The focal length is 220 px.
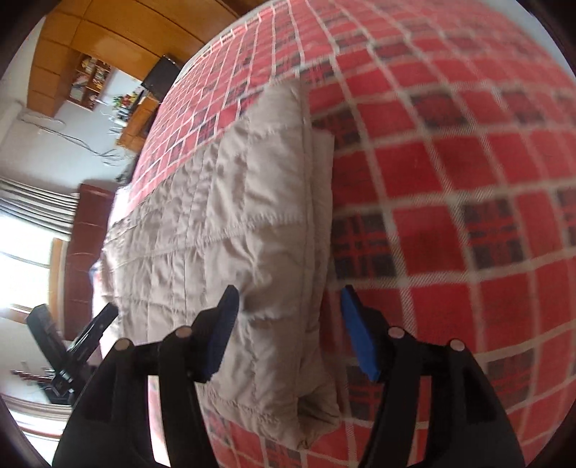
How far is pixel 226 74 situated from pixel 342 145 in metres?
0.341

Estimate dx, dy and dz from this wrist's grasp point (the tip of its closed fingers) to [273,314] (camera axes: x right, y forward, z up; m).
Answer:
(-0.009, -0.014, -0.006)

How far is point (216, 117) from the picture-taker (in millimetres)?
286

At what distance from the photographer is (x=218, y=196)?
0.159m

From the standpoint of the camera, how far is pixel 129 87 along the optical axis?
6.166 feet

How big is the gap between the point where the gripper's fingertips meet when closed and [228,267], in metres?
0.044

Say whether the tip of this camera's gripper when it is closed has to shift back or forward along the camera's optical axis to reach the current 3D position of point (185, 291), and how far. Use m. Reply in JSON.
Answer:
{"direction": "forward", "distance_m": 0.032}

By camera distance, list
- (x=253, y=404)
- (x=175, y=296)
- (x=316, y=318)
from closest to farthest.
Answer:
1. (x=253, y=404)
2. (x=316, y=318)
3. (x=175, y=296)

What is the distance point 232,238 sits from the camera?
140 millimetres

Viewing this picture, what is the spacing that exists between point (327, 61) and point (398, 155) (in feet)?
0.527

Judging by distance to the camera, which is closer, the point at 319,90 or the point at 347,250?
the point at 347,250

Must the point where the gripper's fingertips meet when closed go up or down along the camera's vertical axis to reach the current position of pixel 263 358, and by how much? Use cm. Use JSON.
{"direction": "down", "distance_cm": 3.1}

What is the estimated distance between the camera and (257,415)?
0.318 ft

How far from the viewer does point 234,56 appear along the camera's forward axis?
1.146 feet

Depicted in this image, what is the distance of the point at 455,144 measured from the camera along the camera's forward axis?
108 mm

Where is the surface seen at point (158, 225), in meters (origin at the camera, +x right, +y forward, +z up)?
(-0.149, 0.221, 0.013)

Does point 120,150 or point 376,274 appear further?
point 120,150

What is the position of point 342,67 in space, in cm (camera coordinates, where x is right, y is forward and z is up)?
(5.6, 17.7, 17.8)

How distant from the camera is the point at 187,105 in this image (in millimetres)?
396

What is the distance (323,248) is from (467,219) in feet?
0.309

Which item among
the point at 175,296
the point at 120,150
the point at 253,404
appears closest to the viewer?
the point at 253,404

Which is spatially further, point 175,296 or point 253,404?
point 175,296

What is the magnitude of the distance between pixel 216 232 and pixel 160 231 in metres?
0.111

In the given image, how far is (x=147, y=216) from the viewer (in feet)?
0.816

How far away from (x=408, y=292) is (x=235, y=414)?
0.132m

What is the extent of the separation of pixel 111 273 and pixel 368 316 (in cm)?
44.2

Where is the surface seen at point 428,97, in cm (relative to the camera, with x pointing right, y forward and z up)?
(11.1, 12.3, 11.1)
